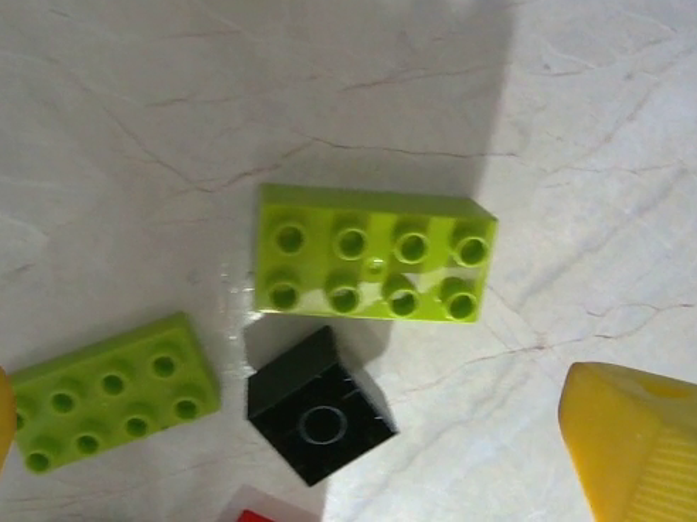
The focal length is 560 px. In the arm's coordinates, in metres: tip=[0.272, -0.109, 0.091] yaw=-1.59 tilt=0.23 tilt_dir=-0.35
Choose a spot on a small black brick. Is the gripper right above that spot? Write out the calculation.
Small black brick: at (322, 413)
Spot straight below the gripper: (267, 267)
Gap right in the picture ≈ 0.015 m
Gap up in the picture ≈ -0.046 m
Picture right, in the arm's axes = (cos(yaw), sin(yaw)) = (cos(-1.59), sin(-1.59)) = (-0.019, -1.000)
Picture up, in the arm's axes = (-sin(yaw), cos(yaw)) = (1.000, -0.019)
Move = gap right · picture right + gap up · picture up = 0.015 · (-0.019, -1.000) + (-0.046) · (1.000, -0.019) = (-0.046, -0.014) m
Goal = tip + move = (0.272, -0.109) + (-0.046, -0.014) = (0.226, -0.123) m
Length of the move = √((-0.046)² + (-0.014)²) = 0.048 m
Lined up (within 0.02 m)? 0.048 ≥ 0.02, so no
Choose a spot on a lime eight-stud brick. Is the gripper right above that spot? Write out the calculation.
Lime eight-stud brick: at (374, 253)
Spot straight below the gripper: (267, 267)
Gap right in the picture ≈ 0.028 m
Gap up in the picture ≈ 0.003 m
Picture right, in the arm's axes = (cos(yaw), sin(yaw)) = (cos(-1.59), sin(-1.59)) = (-0.019, -1.000)
Picture up, in the arm's axes = (-sin(yaw), cos(yaw)) = (1.000, -0.019)
Move = gap right · picture right + gap up · picture up = 0.028 · (-0.019, -1.000) + 0.003 · (1.000, -0.019) = (0.002, -0.028) m
Goal = tip + move = (0.272, -0.109) + (0.002, -0.028) = (0.274, -0.137) m
Length of the move = √(0.002² + (-0.028)²) = 0.028 m
Lined up (within 0.02 m)? 0.028 ≥ 0.02, so no
